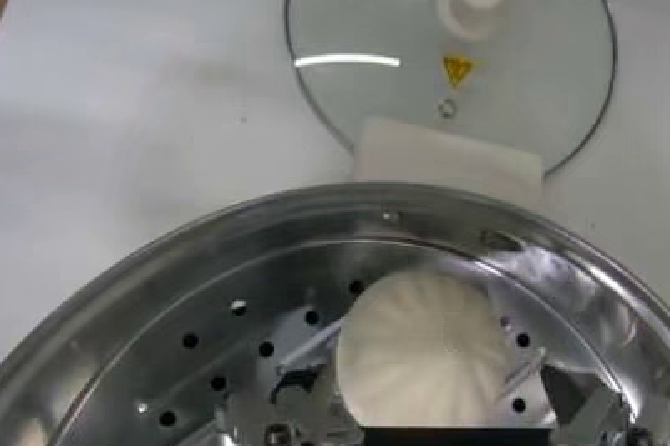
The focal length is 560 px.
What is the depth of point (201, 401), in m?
0.237
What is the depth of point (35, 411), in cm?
19.1
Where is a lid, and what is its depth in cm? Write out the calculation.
Location: (376, 89)
Edges: (291, 57), (615, 57)
Span in pixels = 615 − 291 = 324 px
Physical span ≈ 28.6 cm
Depth = focal length × physical span ÷ span in pixels = 560 × 28.6 ÷ 324 = 49.4 cm
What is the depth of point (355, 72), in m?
0.452
